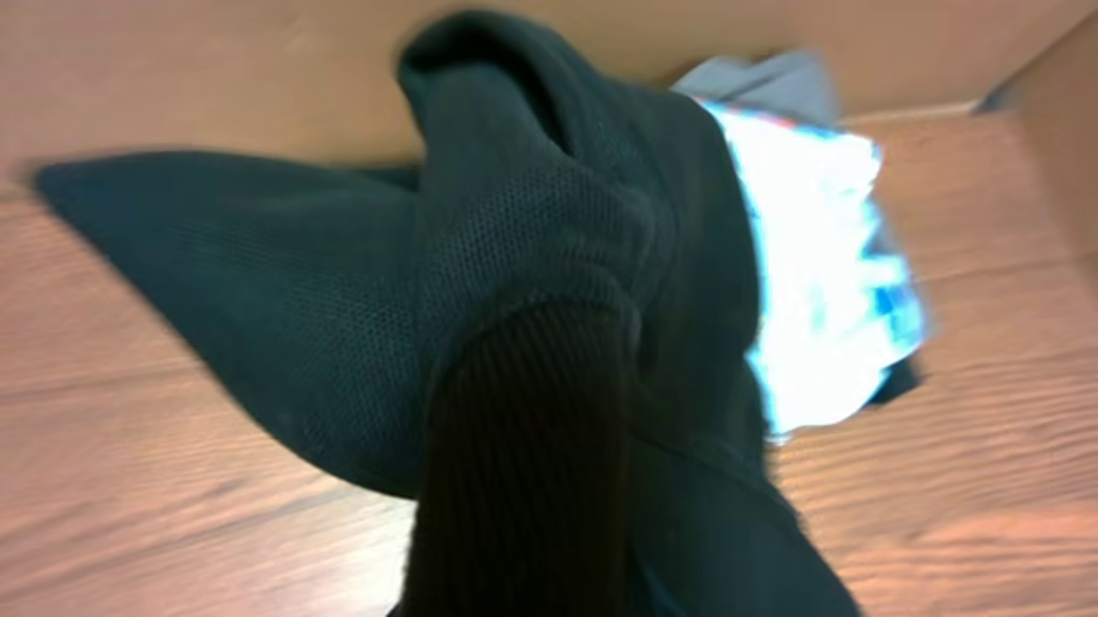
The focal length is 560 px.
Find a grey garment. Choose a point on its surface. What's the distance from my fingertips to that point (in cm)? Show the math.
Where the fingertips would meet: pixel (542, 510), depth ≈ 9.5 cm
Grey garment: pixel (783, 84), depth ≈ 43.4 cm
Forward = object depth − fingertip depth = 43.4 − 9.5 = 33.9 cm
Right of the fingertips ≈ 18.8 cm
Down from the fingertips ≈ -20.9 cm
Total distance = √(forward² + right² + down²) = √(33.9² + 18.8² + (-20.9)²) = 44.0 cm
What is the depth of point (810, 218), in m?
0.363
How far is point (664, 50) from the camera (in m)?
0.430
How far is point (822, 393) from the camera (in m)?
0.336
